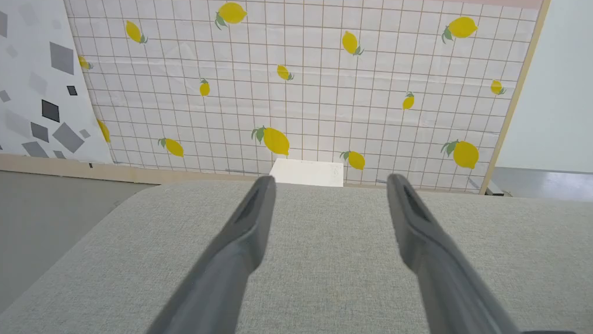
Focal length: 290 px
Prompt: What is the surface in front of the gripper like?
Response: It is a flat, greyish surface with a fine speckled texture.

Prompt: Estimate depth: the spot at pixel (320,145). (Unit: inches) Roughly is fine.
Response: 36 inches

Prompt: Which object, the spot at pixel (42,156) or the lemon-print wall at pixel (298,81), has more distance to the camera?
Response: the spot at pixel (42,156)

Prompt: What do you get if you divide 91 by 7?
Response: 13

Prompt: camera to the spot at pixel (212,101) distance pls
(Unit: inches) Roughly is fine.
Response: 35 inches

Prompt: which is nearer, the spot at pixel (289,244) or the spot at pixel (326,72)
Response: the spot at pixel (289,244)

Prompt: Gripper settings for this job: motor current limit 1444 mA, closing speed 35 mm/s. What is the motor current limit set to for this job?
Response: The motor current limit is set to 1444 mA.

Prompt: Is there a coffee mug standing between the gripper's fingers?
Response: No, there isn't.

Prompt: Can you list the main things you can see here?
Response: Two gripper fingers, a speckled grey surface, a lemon-patterned backdrop, a white rectangular piece and a sheet with grey and black diamonds.

